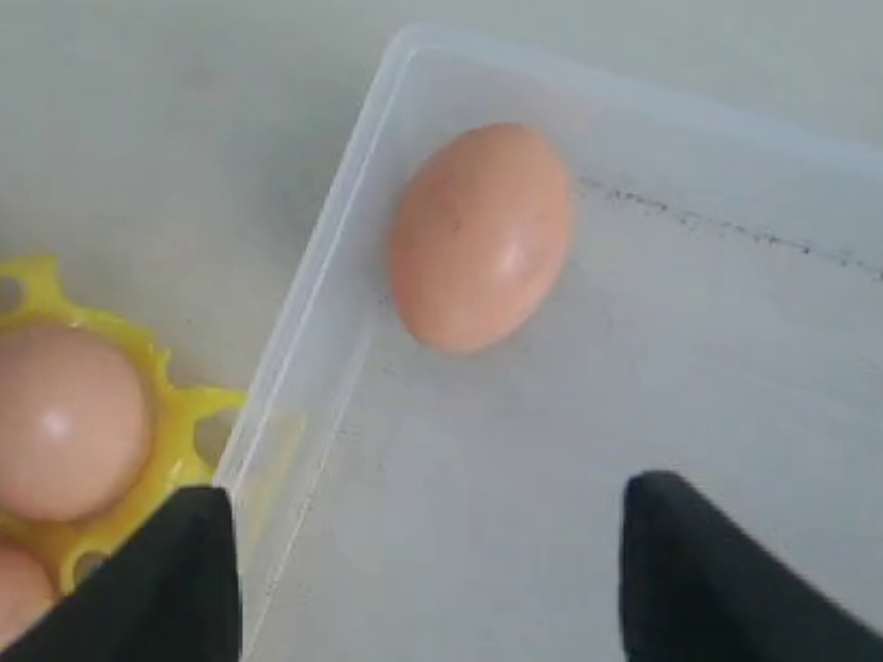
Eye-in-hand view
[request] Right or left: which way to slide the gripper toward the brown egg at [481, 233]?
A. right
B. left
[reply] A
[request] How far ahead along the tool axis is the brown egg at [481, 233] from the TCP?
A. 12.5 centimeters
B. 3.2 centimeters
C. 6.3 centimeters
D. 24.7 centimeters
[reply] A
